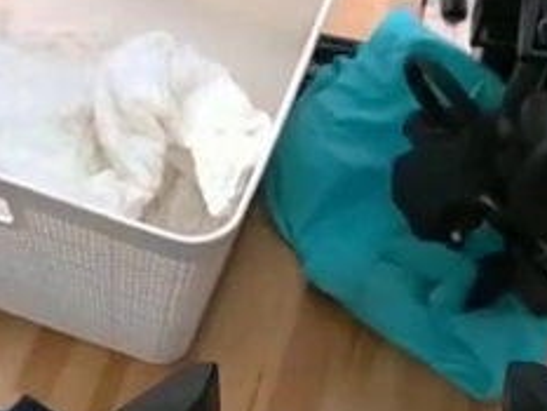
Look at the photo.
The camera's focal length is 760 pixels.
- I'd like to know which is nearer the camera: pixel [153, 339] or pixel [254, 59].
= pixel [153, 339]
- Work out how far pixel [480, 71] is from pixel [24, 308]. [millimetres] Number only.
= 405
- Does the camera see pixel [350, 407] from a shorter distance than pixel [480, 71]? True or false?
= true
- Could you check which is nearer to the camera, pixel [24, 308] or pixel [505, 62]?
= pixel [24, 308]
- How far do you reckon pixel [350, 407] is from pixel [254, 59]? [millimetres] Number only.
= 316
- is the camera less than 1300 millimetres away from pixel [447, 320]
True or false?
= true
